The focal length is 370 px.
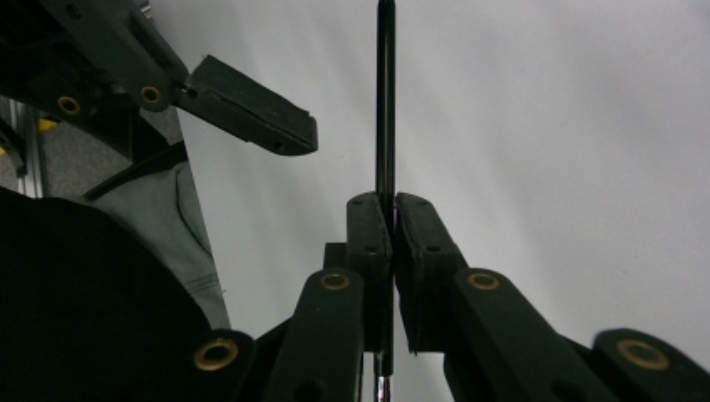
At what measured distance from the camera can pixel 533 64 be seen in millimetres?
201

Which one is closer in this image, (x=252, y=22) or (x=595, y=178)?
(x=595, y=178)

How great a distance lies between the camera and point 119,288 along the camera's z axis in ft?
0.881

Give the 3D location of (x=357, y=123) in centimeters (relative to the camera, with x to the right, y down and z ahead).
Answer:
(0.2, -4.6, 21.4)

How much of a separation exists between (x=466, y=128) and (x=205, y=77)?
144 millimetres

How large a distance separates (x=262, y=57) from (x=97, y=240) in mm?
196

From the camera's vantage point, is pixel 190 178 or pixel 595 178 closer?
pixel 595 178

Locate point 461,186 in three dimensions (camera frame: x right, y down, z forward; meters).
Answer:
(0.057, -0.007, 0.193)

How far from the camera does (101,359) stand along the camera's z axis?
9.05 inches

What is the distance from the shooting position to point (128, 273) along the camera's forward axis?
0.284m

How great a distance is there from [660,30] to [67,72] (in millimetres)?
263

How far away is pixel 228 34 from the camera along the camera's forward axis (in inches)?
9.83

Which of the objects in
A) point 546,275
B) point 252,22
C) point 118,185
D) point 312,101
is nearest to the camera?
point 546,275

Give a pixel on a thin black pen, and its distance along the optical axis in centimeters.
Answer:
[385,101], 8.8 centimeters

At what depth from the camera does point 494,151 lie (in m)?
0.194

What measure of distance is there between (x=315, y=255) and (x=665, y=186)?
6.96 inches

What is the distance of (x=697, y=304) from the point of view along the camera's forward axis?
16.0 cm

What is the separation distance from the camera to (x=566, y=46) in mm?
199
